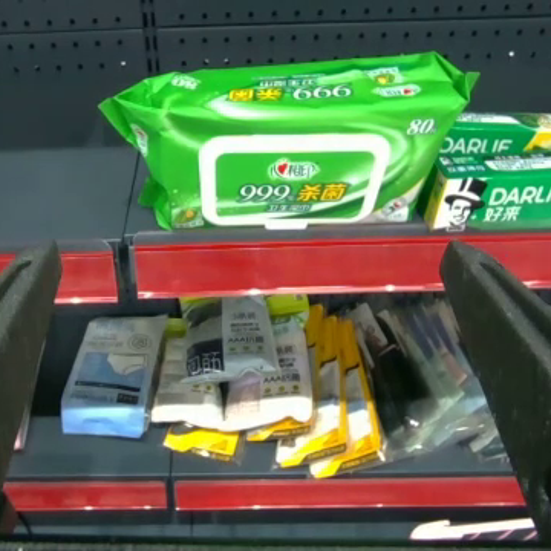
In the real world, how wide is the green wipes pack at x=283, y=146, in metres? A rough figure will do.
About 0.11 metres.

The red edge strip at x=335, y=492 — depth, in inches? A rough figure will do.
About 29 inches.

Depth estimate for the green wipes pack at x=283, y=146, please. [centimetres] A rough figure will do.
About 31 centimetres.

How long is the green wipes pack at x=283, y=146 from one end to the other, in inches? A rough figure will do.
About 8 inches.

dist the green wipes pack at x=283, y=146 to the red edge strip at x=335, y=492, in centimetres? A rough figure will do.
About 60 centimetres.

